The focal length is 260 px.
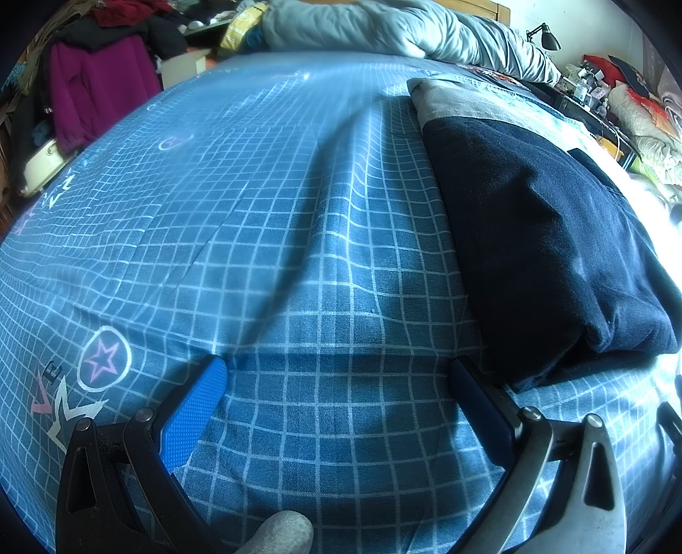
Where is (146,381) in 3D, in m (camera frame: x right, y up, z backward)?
(-0.092, -0.044, -0.095)

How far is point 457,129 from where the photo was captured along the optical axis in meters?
0.155

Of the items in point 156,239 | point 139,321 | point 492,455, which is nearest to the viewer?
point 492,455

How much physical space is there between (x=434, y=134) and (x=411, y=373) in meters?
0.176

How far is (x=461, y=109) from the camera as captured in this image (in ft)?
0.574

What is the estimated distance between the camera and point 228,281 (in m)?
0.123

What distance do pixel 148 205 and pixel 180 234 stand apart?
0.195ft

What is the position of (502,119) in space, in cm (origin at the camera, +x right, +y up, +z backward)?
(14.4, 15.0, -16.4)

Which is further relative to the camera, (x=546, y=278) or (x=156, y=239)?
(x=156, y=239)

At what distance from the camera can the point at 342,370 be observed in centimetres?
10.7

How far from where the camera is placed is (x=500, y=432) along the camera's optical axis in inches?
2.46

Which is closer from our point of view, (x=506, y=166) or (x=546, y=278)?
(x=546, y=278)

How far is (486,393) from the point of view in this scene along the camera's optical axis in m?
0.077

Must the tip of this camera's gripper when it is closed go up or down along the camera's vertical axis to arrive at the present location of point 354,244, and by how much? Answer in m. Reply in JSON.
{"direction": "up", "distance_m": 0.057}

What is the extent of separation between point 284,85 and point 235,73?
278 mm

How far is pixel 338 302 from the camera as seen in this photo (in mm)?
118

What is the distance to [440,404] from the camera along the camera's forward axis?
0.329 feet

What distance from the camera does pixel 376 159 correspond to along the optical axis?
0.179 meters

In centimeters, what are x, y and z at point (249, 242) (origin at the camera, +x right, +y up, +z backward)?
(-4.8, 2.5, -13.4)

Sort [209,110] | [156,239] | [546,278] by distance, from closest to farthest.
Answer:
[546,278]
[156,239]
[209,110]

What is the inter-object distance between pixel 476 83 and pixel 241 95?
64.4 centimetres

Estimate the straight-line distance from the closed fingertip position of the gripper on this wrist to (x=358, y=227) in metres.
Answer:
0.070

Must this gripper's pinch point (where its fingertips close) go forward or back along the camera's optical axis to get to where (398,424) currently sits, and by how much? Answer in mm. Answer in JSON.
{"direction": "back", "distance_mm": 34}

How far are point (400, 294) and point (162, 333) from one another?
0.390ft

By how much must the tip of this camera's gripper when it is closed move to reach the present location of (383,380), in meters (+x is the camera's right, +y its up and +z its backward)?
(0.019, -0.004, 0.025)

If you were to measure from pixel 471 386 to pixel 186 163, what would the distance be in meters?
0.256

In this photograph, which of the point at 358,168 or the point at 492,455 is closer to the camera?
the point at 492,455
